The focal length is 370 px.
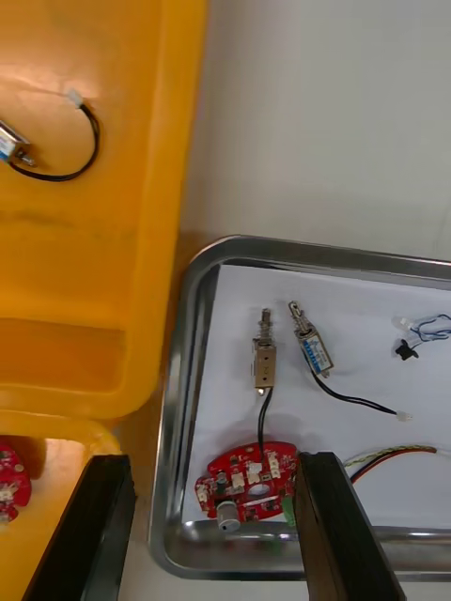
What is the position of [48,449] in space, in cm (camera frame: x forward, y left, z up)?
(26.0, 11.9, -11.2)

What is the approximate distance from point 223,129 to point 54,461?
9.95 inches

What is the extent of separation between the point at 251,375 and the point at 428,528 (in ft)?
0.752

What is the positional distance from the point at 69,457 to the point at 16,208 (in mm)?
176

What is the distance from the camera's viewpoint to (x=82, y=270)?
0.226 metres

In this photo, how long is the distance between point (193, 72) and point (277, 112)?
0.084 m

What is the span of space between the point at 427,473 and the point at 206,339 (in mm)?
223

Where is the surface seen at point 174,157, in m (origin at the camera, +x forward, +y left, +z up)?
(0.151, 0.017, 0.055)

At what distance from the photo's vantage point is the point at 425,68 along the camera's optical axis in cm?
21.2

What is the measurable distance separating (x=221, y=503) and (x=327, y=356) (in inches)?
5.49

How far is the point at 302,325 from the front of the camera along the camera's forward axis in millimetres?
244

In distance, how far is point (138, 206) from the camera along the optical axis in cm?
21.7

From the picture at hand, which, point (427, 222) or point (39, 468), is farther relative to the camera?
point (39, 468)

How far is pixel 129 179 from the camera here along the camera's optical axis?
21.3 centimetres

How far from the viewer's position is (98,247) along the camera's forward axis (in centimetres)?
22.3

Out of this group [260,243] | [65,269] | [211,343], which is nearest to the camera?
[260,243]

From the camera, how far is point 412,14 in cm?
20.4

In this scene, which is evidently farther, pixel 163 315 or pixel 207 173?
pixel 207 173

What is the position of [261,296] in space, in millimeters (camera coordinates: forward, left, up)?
(240, -29, -3)

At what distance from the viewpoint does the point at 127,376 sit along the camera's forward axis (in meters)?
0.177

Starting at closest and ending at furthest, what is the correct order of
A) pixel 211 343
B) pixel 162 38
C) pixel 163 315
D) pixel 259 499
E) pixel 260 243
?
pixel 162 38, pixel 163 315, pixel 260 243, pixel 211 343, pixel 259 499

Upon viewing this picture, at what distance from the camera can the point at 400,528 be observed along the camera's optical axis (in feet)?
1.032

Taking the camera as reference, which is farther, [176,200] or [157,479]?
[157,479]
